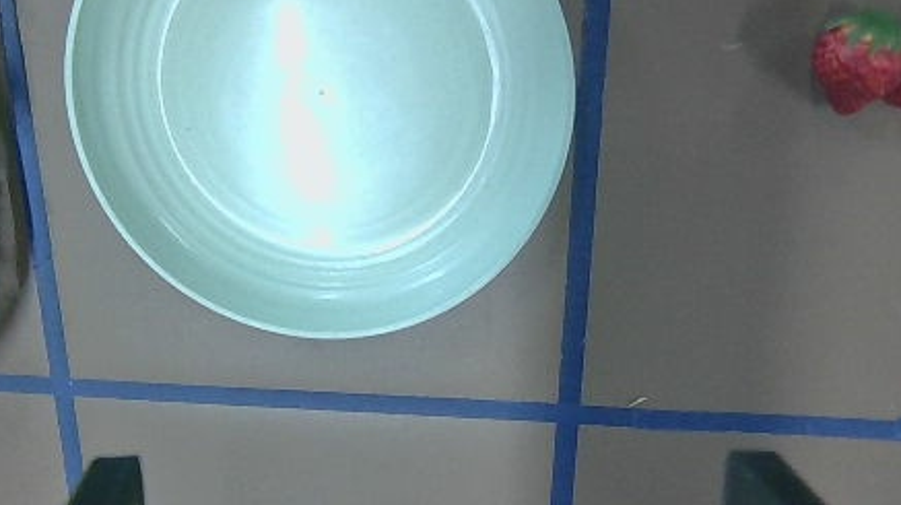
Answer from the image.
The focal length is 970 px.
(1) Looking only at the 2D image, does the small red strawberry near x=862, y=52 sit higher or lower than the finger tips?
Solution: higher
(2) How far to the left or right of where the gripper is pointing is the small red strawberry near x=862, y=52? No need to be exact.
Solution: 16 cm right
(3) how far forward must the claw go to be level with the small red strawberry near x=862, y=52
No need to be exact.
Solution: approximately 20 cm
